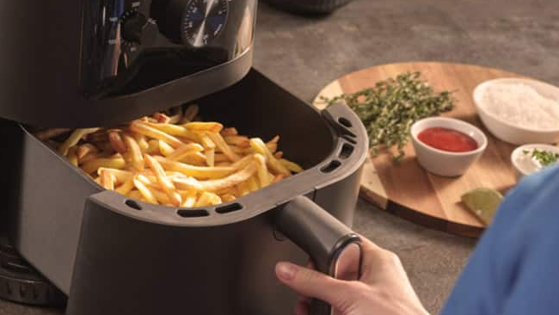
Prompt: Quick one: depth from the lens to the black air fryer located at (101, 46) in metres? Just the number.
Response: 1.33

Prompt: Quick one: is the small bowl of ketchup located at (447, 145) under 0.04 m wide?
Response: No

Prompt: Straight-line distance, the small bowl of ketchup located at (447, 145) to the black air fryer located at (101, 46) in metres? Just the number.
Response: 0.42

